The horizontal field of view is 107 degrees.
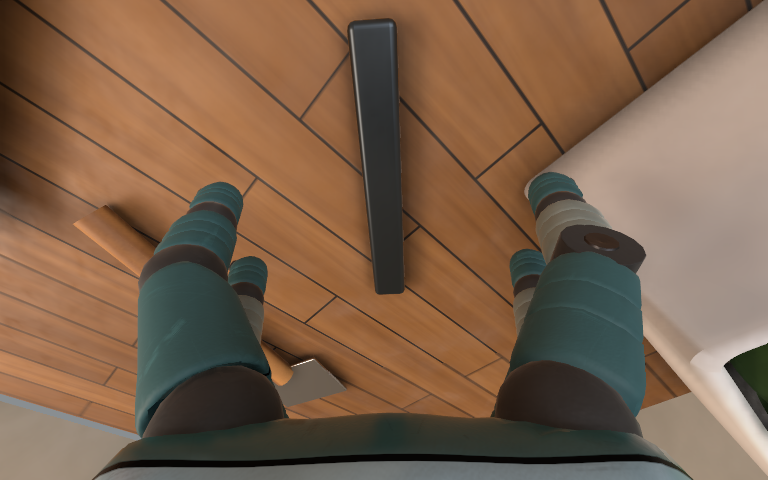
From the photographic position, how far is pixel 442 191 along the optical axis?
0.239 metres

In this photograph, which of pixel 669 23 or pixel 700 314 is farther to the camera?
pixel 669 23

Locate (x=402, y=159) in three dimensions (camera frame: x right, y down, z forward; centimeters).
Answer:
(1.4, -6.3, 22.4)

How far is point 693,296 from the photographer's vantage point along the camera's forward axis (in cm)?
11.4

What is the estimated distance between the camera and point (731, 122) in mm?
141

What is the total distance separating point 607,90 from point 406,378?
1.220 feet

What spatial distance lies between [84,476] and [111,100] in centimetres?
289.5

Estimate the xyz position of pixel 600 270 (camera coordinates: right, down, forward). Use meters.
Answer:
(0.046, 0.006, 0.061)

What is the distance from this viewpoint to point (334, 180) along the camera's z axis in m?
0.234

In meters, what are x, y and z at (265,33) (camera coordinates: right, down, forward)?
(-0.074, -0.129, 0.180)

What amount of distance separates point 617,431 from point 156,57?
272 millimetres

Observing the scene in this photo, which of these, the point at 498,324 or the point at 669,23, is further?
the point at 498,324

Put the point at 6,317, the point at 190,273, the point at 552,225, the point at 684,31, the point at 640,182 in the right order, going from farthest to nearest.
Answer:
the point at 6,317 → the point at 684,31 → the point at 640,182 → the point at 552,225 → the point at 190,273

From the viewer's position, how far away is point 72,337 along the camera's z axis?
1.126 feet

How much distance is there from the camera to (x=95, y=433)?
199.4 centimetres

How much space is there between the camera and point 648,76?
19.3 centimetres

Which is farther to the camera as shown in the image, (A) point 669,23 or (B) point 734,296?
(A) point 669,23

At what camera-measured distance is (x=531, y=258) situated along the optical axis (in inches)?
4.98

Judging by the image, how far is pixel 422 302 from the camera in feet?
1.021

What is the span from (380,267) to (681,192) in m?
0.200

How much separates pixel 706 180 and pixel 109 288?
0.474m

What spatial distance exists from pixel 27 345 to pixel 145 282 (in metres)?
0.493

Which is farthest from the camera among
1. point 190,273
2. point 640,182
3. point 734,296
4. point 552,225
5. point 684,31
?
point 684,31
